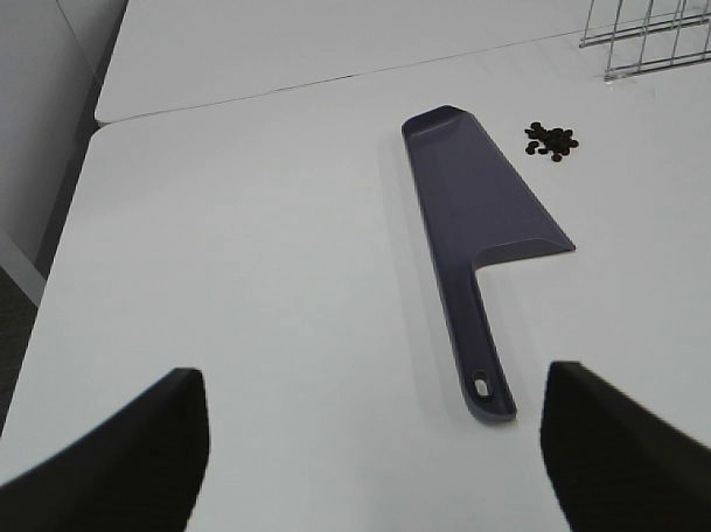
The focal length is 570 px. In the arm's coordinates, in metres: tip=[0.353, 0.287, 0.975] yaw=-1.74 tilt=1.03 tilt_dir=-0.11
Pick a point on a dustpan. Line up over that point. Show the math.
Dustpan: pixel (473, 222)
Spot straight below the gripper: below the image
Offset right in the image ≈ 0.067 m
Offset up in the image ≈ 0.272 m
Image right, in the arm's axes = (cos(yaw), sin(yaw)) = (cos(-1.74), sin(-1.74)) = (-0.168, -0.986)
Image up, in the arm's axes = (-sin(yaw), cos(yaw)) = (0.986, -0.168)
Move = offset right × image right + offset up × image up = 0.067 × (-0.168, -0.986) + 0.272 × (0.986, -0.168) = (0.257, -0.112) m
New position = tip + move = (0.353, 0.287) + (0.257, -0.112) = (0.610, 0.175) m
Distance to move = √(0.257² + (-0.112)²) = 0.280 m
Lined up already (within 0.02 m)? 0.280 ≥ 0.02, so no
